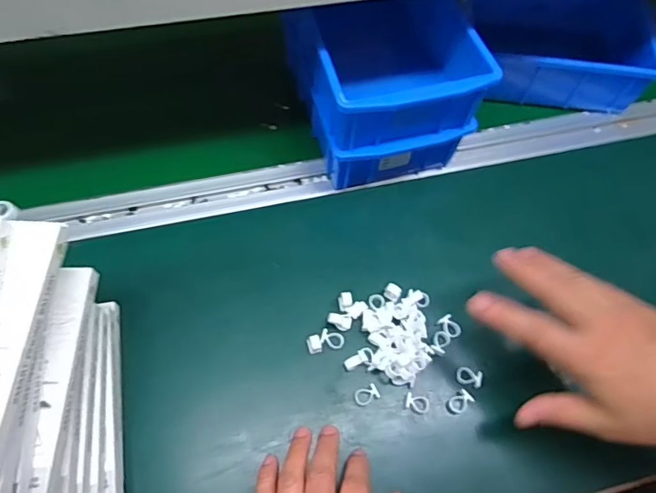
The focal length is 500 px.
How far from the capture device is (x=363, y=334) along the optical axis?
40.6 centimetres

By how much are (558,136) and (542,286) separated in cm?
27.5

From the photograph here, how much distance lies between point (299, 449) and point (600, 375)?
206 millimetres

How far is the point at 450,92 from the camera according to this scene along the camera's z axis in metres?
0.370

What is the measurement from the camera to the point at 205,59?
630 millimetres

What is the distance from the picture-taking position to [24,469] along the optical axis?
262mm

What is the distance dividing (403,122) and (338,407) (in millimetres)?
231

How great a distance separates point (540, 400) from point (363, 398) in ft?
0.414

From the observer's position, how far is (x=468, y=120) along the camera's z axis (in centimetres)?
42.6

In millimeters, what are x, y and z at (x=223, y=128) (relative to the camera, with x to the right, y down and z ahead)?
(-141, -160, 673)

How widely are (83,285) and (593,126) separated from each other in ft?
1.716

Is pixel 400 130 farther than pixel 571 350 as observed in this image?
Yes

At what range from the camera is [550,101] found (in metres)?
0.529

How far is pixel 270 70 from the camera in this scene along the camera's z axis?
2.162 ft

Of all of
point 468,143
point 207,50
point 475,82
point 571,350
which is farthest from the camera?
point 207,50

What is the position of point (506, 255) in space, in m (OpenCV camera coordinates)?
(0.133, 0.006, 0.373)

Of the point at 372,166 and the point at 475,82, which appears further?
the point at 372,166

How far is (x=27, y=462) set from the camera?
0.870 feet

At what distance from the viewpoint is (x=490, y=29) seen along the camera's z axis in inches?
23.05

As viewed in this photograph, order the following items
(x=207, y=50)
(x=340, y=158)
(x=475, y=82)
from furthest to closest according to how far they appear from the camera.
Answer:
(x=207, y=50) > (x=340, y=158) > (x=475, y=82)

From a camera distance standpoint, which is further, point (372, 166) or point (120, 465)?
point (372, 166)

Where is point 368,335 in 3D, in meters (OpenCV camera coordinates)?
(0.033, 0.072, 0.403)

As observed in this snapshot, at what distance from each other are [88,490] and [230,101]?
492 mm
